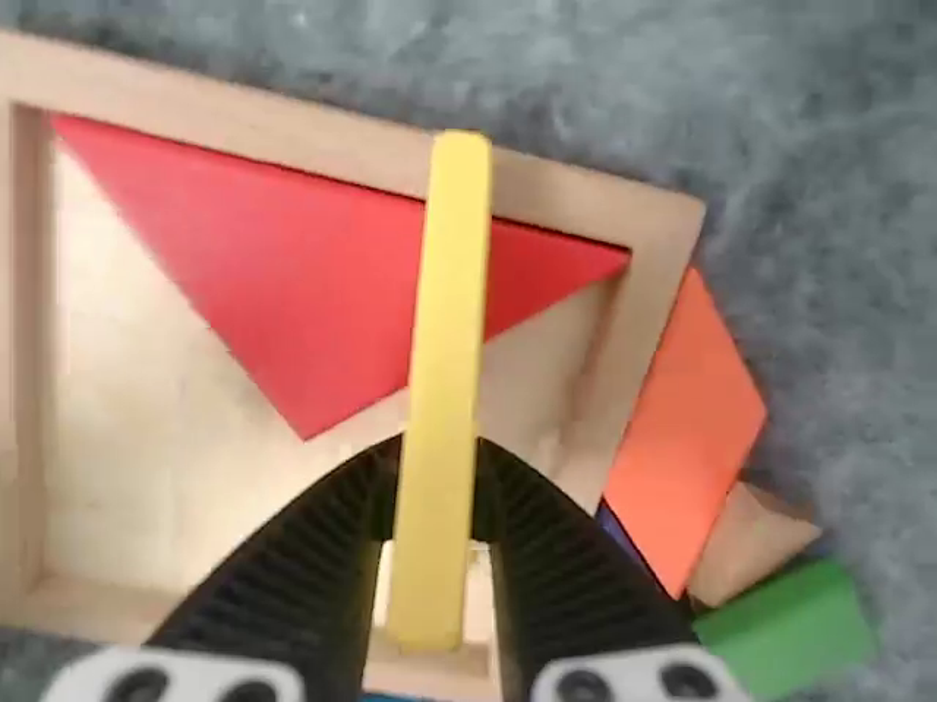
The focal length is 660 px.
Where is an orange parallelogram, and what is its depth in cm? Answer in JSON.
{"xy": [688, 423], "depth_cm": 12.6}
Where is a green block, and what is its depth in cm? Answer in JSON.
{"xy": [784, 623], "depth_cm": 13.7}
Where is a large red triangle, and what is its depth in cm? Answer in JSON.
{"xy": [293, 278], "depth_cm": 11.8}
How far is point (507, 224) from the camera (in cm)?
11.2
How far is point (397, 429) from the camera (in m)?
0.132
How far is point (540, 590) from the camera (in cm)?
8.9
